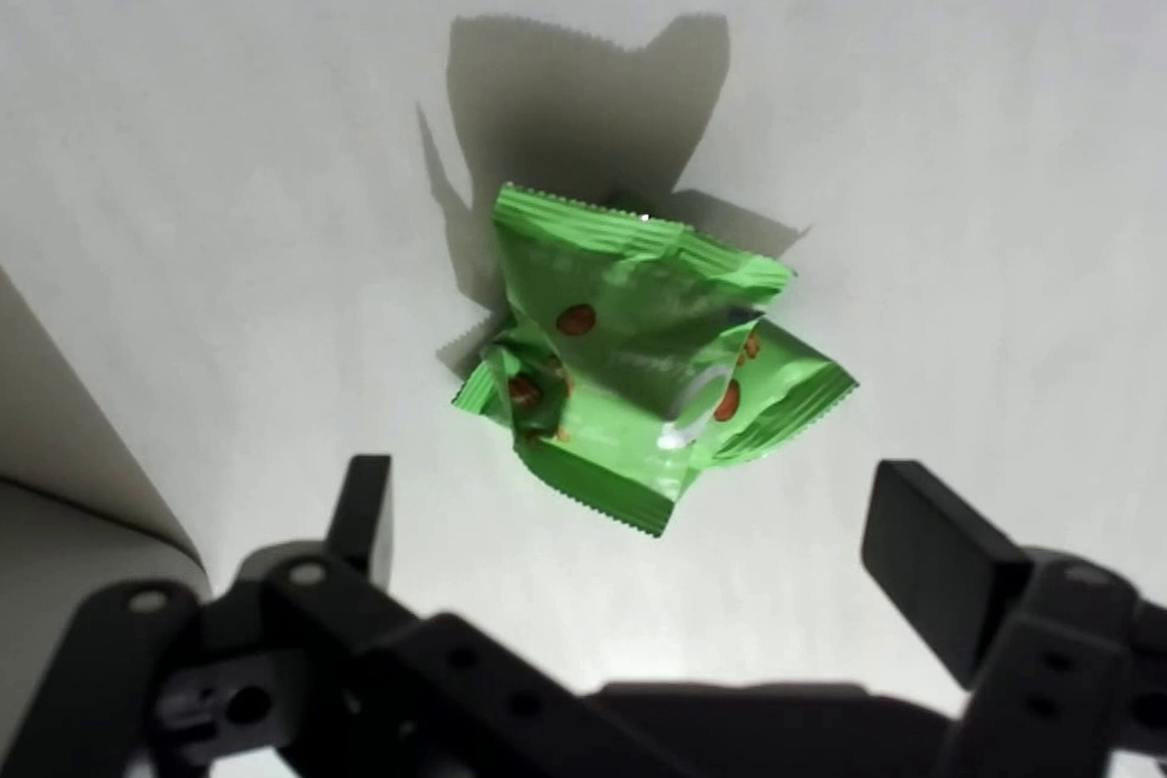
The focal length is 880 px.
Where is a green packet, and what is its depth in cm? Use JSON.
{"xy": [630, 392], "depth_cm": 25.6}
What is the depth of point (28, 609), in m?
0.27
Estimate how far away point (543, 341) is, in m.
0.25
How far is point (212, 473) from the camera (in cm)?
31.3
